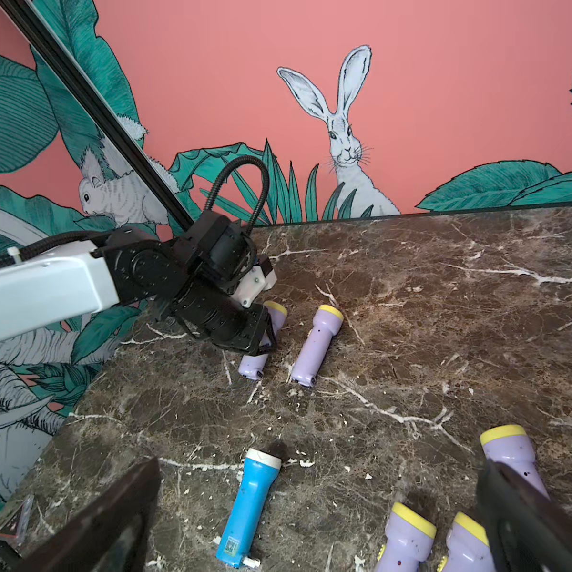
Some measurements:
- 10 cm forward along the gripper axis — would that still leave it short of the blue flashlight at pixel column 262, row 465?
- Yep
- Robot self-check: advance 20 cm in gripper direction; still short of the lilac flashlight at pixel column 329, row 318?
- Yep
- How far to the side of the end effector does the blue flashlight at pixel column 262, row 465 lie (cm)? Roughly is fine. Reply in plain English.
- About 7 cm left, I think.
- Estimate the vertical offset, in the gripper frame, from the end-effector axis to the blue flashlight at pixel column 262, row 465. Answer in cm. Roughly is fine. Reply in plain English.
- The TCP, moving up or down in the gripper's own frame to center on the blue flashlight at pixel column 262, row 465, needs to go 27 cm down.
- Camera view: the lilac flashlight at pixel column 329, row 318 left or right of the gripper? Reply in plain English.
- Right, that's it.
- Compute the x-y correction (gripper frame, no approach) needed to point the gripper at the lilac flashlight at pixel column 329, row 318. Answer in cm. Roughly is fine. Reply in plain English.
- The gripper should go 2 cm right and 17 cm down.
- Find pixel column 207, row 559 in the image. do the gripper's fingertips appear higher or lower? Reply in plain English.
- In the image, the gripper's fingertips appear higher than pixel column 207, row 559.
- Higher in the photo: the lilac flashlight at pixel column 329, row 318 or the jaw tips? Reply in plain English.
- The lilac flashlight at pixel column 329, row 318 is higher in the photo.
